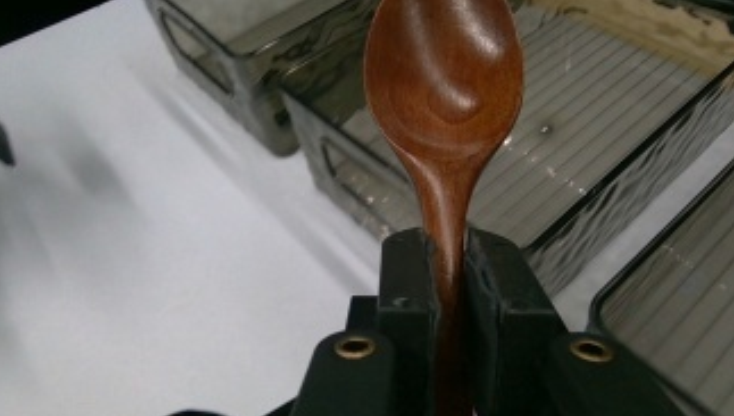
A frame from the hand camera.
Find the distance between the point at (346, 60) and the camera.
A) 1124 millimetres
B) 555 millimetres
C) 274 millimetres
C
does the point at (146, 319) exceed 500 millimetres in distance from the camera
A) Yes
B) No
B
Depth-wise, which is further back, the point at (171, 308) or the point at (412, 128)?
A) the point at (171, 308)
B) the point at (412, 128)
A
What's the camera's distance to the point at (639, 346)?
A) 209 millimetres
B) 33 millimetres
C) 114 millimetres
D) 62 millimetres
A
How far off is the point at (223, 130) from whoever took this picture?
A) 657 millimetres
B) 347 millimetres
B
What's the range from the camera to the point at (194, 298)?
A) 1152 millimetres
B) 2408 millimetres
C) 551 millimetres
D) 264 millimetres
D
